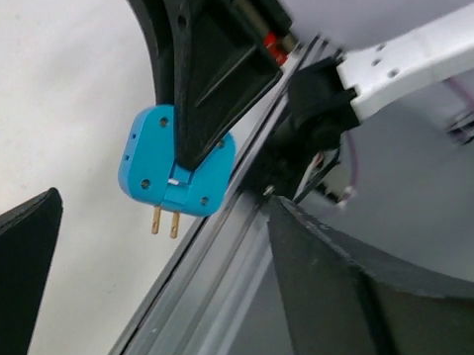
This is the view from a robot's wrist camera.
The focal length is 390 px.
**Question:** Must the jaws be moved left so they line up with the plug at pixel (146, 157)?
**Answer:** yes

**Question:** From the tips of the fingers, how far forward along the approach axis is the plug at pixel (146, 157) in centimeters? Leave out the unit.
**Answer:** 5.4

